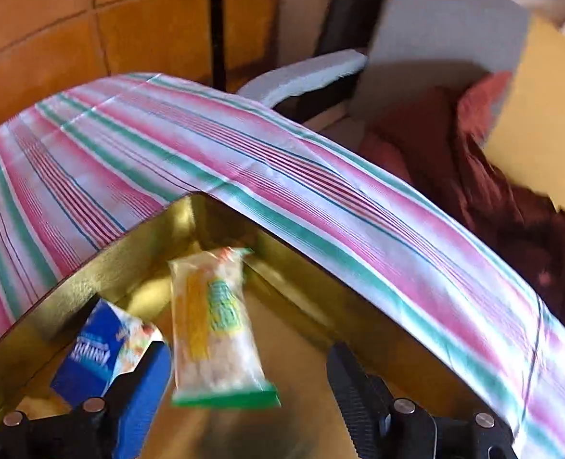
Find a snack packet and give the pixel. -> 216,331
Which would the camera see as farther away: pixel 407,390 or pixel 363,289? -> Pixel 363,289
What is the distance between the camera and pixel 266,272? [inches] -> 8.2 inches
Guess how far the blue box at 96,360 is from the lens. [inches] -> 5.3 inches
